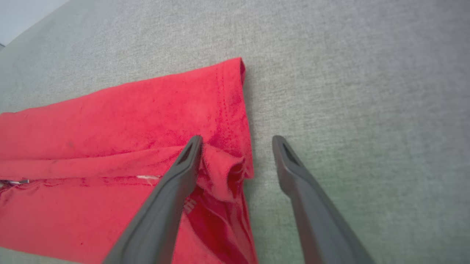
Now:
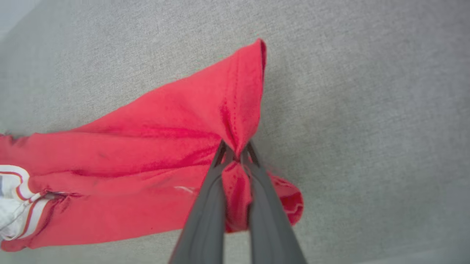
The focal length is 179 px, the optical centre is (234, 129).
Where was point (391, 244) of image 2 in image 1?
out of view
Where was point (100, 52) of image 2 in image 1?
[161, 21]
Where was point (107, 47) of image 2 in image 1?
[171, 16]
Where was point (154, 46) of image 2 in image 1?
[236, 19]
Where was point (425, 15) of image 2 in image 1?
out of view
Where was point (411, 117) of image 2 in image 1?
out of view
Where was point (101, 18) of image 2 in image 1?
out of view
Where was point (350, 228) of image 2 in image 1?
out of view
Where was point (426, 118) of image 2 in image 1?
out of view
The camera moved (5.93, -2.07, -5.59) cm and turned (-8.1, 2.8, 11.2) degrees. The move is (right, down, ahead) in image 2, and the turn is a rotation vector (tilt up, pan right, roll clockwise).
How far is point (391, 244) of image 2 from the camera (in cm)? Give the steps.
Match in image 1: out of view, so can't triangulate
Estimated depth ≈ 12.7 cm
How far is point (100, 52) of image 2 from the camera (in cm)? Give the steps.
Match in image 1: (161, 21)
Lens distortion: small
Without the rotation = (161, 21) rotated by (8.1, -2.8, -11.2) degrees = (118, 0)
Parallax in y = 0 − 52 = -52 px
Pixels from centre = 0 − 129 = -129 px
Depth = (focal length × move down − pixels from centre × move ahead) / parallax = (179 × (-2.07) − (-129) × (-5.59)) / (-52) = (-370.53 − 721.11) / (-52) = -1091.64 / (-52) = 21.0 cm
